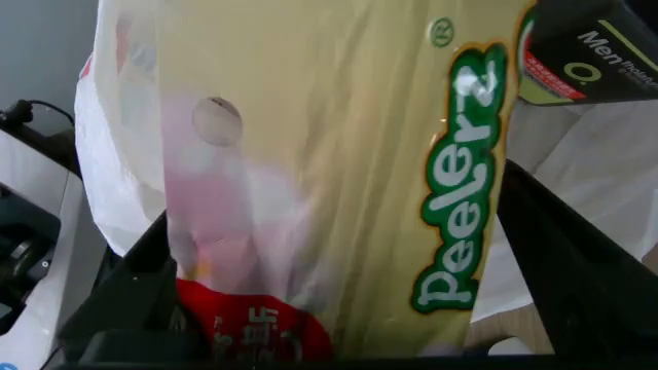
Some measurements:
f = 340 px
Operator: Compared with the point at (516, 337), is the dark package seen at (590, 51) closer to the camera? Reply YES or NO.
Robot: YES
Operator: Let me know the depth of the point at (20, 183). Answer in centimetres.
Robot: roughly 61.4 centimetres
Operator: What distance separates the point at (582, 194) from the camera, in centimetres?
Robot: roughly 15.7 centimetres
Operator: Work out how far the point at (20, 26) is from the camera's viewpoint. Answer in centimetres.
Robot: roughly 71.8 centimetres
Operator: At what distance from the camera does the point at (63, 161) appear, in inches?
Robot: roughly 25.0 inches
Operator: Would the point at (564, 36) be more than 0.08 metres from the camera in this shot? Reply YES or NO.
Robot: YES
